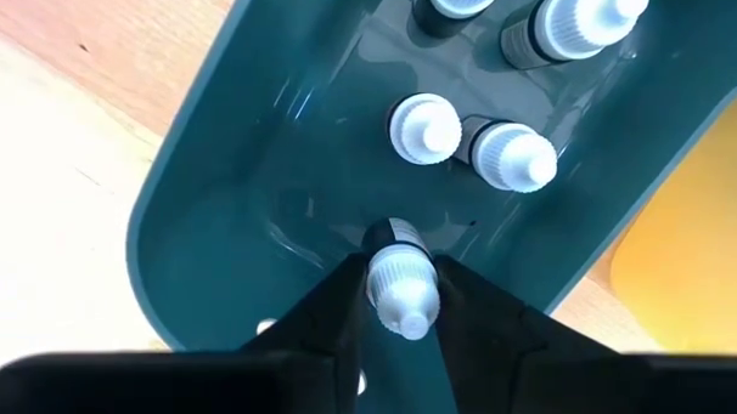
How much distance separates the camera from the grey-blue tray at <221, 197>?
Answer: roughly 116 mm
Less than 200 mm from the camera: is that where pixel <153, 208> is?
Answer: yes
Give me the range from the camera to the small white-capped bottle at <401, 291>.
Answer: roughly 88 mm
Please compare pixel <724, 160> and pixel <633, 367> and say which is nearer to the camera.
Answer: pixel <633, 367>
